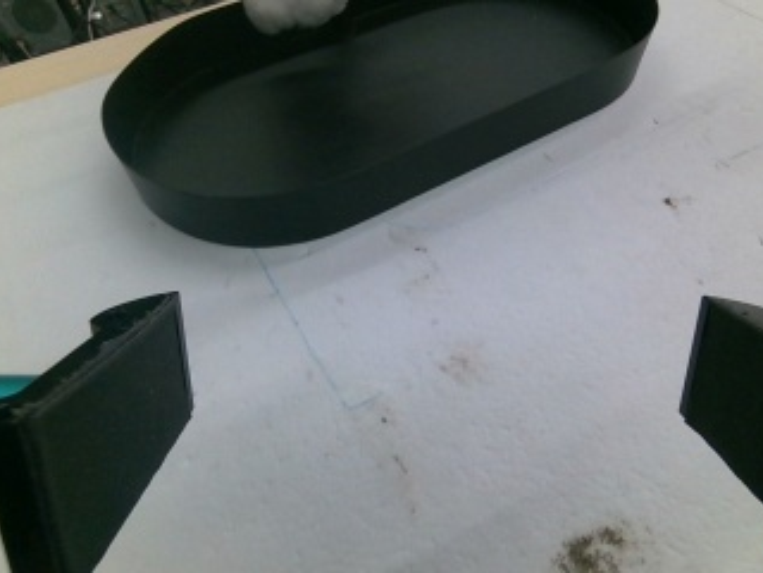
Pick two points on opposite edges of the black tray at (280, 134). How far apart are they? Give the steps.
Real size ≈ 23.7 cm
Edge pixels: (106, 130), (594, 112)
Apparent size = √((594 - 106)² + (130 - 112)²) = 488 px
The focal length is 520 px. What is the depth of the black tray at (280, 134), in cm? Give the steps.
Depth = focal length × real size / apparent size = 520 × 23.7 / 488 = 25.3 cm
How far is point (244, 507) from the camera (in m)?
0.161
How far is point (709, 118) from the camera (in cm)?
26.3
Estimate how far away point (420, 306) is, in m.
0.202
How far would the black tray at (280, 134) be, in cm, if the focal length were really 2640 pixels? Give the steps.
Depth = focal length × real size / apparent size = 2640 × 23.7 / 488 = 128.2 cm
